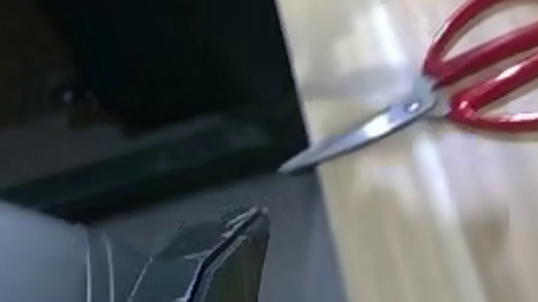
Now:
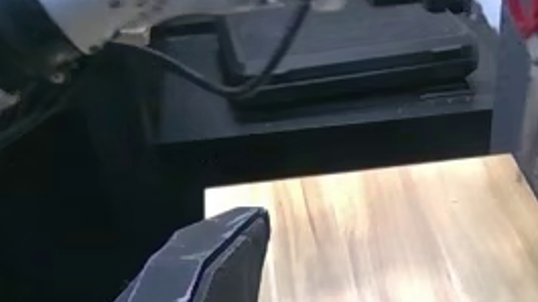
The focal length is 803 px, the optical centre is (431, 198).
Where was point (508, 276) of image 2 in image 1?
out of view
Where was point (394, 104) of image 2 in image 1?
out of view
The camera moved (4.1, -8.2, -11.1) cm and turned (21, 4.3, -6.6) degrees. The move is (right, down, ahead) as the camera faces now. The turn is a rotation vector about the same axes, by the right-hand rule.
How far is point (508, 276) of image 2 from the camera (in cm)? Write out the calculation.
Same point in image 1: out of view, so can't triangulate
Depth ≈ 64.5 cm
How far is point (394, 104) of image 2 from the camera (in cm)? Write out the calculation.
Same point in image 1: out of view, so can't triangulate
Depth ≈ 108.3 cm
